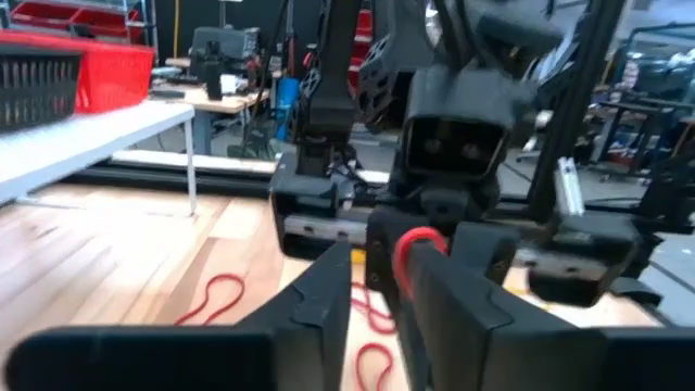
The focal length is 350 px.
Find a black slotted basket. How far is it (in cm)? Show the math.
Pixel: (39, 71)
Endpoints: (40, 48), (40, 124)
Size in pixels = 124 - 48 = 76 px
True size ≈ 5.3 cm
Depth = focal length * true size / size in pixels = 350 * 5.3 / 76 = 24.4 cm
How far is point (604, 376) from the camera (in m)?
0.036
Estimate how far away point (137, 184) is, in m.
0.505
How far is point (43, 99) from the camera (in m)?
0.254
